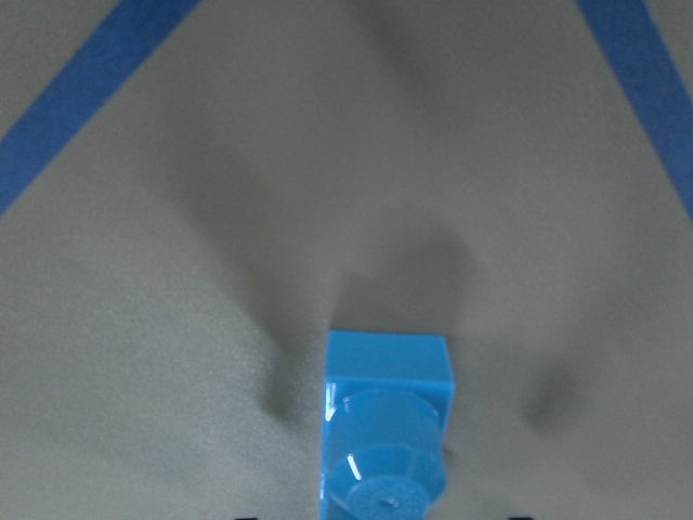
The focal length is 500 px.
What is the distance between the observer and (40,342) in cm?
14.2

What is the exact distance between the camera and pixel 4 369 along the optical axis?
0.148m

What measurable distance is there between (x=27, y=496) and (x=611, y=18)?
22.7 centimetres

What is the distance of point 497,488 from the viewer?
17.2 cm

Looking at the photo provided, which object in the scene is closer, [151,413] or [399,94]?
[399,94]

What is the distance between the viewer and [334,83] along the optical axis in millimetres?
105

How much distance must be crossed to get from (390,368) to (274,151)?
6.1 centimetres

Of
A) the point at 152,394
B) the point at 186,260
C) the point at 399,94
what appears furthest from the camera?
the point at 152,394

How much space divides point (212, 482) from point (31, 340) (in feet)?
0.248

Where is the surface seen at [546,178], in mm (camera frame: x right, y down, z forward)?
(45, -19, 115)

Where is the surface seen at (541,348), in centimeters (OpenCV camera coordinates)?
(5.4, 2.4, 14.0)

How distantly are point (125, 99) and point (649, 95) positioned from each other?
4.35 inches

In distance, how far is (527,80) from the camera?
0.341ft

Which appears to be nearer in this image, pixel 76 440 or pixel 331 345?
pixel 331 345

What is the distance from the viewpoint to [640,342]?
0.139 metres

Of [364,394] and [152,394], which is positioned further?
[152,394]

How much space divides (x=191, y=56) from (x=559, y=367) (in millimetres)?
124

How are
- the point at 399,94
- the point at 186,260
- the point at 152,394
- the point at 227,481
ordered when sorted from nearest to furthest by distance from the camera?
the point at 399,94, the point at 186,260, the point at 152,394, the point at 227,481

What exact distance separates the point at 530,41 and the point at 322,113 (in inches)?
1.74

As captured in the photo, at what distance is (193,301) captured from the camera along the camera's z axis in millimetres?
134

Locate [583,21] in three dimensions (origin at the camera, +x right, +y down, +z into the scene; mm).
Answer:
(46, -47, 98)

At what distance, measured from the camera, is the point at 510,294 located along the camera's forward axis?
5.16 inches

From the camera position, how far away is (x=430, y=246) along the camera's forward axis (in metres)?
0.124
